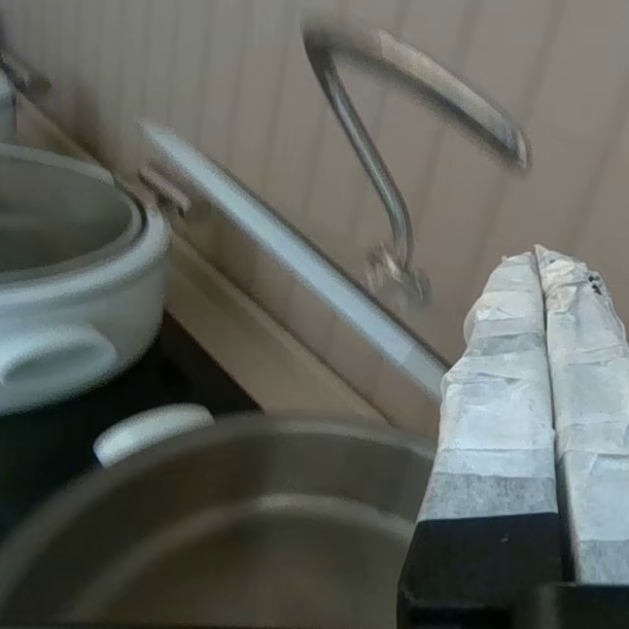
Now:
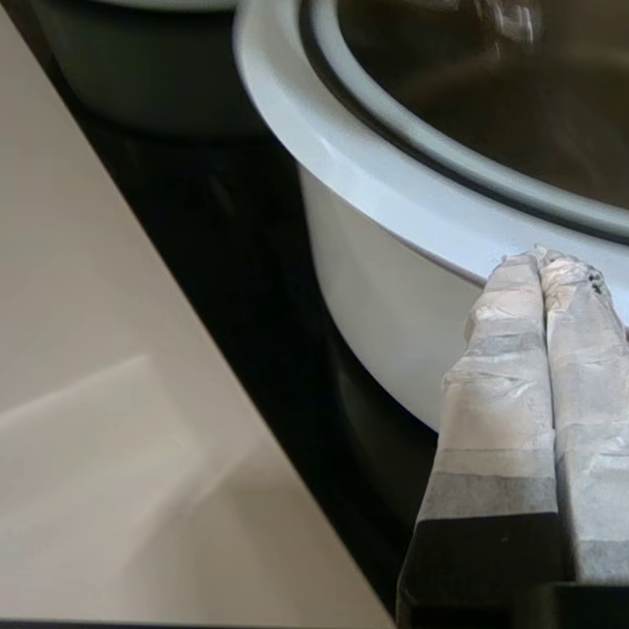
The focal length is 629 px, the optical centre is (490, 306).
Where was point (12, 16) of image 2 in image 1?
out of view
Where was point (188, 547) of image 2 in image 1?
out of view
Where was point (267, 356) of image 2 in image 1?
out of view
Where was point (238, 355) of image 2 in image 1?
out of view
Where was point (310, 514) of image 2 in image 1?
out of view
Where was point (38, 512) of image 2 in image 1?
out of view
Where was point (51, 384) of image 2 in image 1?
out of view
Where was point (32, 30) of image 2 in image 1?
out of view
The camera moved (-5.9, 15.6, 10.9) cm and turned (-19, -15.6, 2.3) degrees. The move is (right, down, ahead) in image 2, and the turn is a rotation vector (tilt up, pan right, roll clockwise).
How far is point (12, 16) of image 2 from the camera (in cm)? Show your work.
Same point in image 1: out of view, so can't triangulate
Estimated depth ≈ 46.8 cm
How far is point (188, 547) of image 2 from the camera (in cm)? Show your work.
Same point in image 1: out of view, so can't triangulate
Estimated depth ≈ 21.9 cm
